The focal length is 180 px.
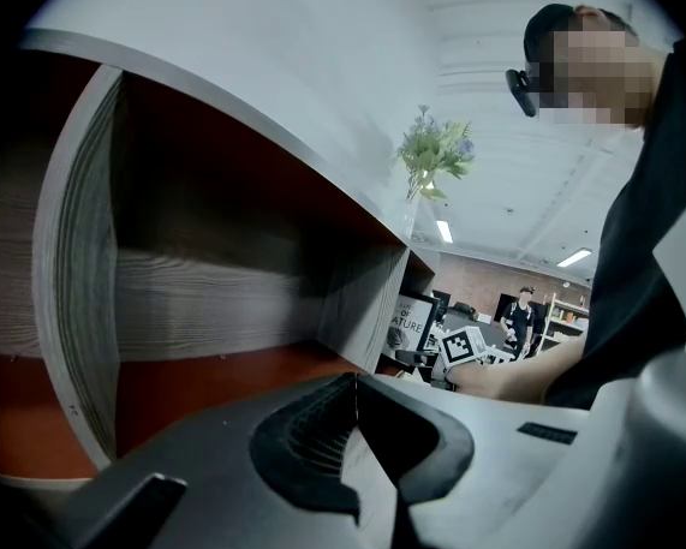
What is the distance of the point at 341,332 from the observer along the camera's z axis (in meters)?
0.30

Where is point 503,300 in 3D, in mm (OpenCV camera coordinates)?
(3692, 564, 3259)

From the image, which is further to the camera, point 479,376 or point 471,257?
point 471,257

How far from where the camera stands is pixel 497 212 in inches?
91.29

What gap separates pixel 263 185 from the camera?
15.4 centimetres

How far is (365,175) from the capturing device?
34.6 cm

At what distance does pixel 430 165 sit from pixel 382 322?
322 millimetres

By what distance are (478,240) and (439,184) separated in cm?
208.1

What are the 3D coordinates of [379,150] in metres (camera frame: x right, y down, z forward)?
(0.076, -0.279, 0.362)

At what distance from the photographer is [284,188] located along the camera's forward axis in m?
0.15

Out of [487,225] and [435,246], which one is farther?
[435,246]

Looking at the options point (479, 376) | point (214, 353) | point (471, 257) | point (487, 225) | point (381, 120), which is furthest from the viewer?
point (471, 257)

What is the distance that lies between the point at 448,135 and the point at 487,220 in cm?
345.0

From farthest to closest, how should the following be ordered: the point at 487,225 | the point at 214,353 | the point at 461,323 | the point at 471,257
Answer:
the point at 471,257 → the point at 487,225 → the point at 461,323 → the point at 214,353

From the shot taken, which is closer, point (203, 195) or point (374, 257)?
point (203, 195)

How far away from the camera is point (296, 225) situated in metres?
0.26

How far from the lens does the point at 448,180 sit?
222.4cm

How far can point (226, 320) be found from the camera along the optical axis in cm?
20.4

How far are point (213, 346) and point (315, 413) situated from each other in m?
0.20

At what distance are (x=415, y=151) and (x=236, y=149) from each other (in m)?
0.36

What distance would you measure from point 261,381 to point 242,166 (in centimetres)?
21.7

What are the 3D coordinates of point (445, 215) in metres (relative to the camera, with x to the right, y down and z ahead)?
(1.967, -1.177, 3.158)

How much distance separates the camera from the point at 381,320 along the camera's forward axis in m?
0.26
